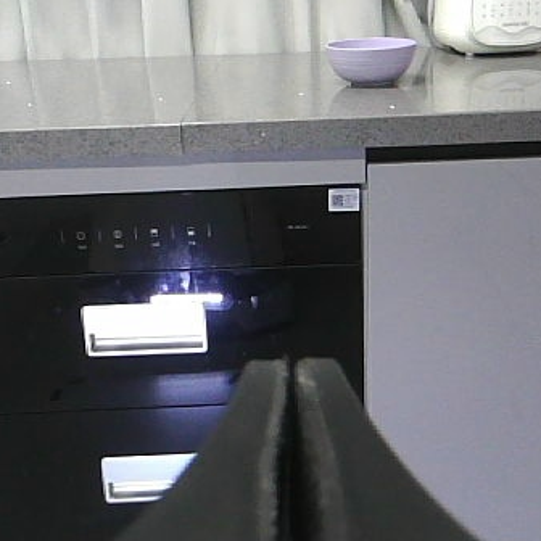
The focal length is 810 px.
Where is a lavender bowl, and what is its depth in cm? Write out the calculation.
Pixel: (364, 60)
Edge pixels: (330, 61), (409, 61)
Size in pixels = 409 − 330 = 79 px
True size ≈ 11.2 cm
Depth = focal length × true size / size in pixels = 810 × 11.2 / 79 = 114.8 cm
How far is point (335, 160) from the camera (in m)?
1.014
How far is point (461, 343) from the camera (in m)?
1.101
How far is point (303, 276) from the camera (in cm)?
107.0
